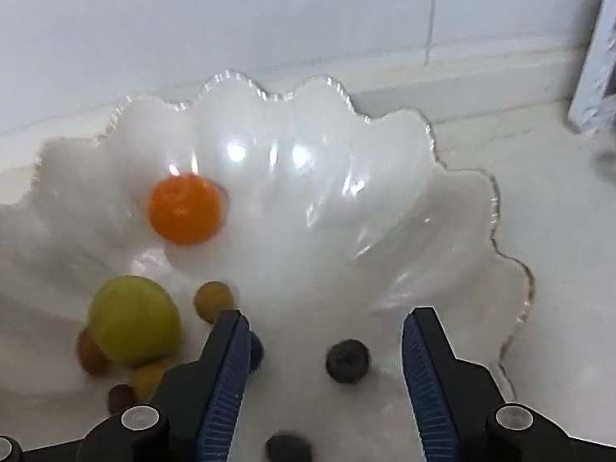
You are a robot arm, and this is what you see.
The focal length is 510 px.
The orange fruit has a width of 2 in.
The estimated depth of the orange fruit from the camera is 11 in.
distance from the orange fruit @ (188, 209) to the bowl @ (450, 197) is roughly 6 in
